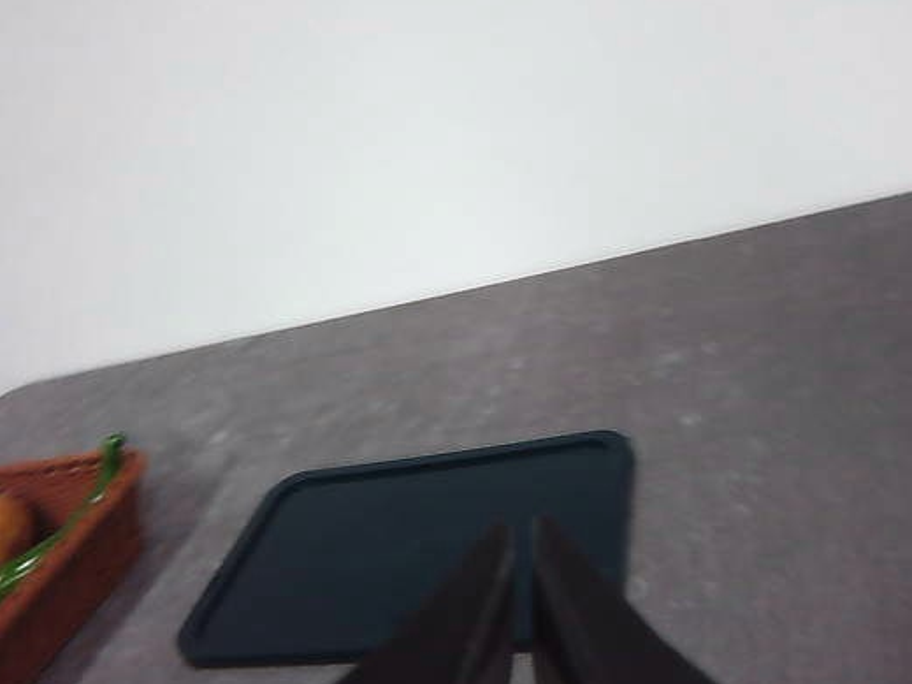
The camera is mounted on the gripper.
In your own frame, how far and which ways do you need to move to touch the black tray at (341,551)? 11.1 cm left / 22.4 cm down / 31.7 cm forward.
